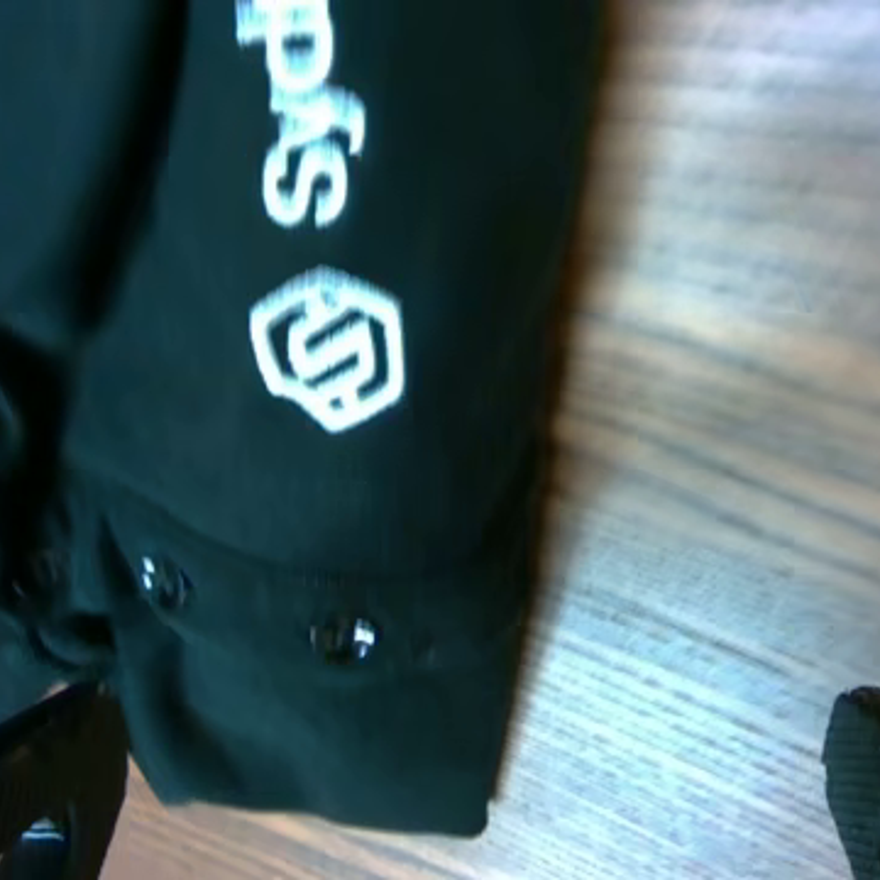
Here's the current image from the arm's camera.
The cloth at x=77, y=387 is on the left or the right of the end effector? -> I'd say left.
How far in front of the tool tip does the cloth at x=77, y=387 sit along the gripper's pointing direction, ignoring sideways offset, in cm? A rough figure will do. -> Approximately 7 centimeters.
